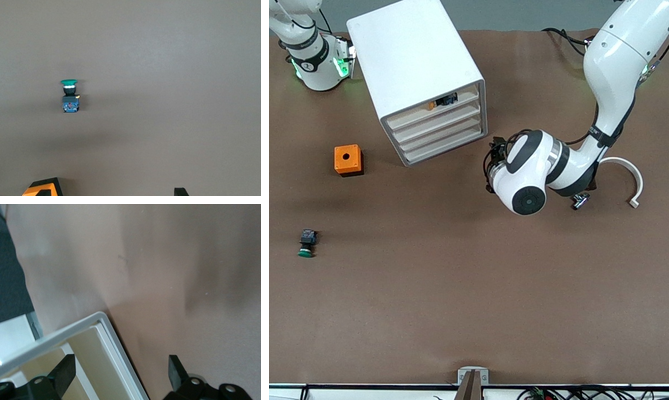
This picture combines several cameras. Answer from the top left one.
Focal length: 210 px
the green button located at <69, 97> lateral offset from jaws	left 12.6 cm
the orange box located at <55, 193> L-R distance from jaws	left 17.3 cm
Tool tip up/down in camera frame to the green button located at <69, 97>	up
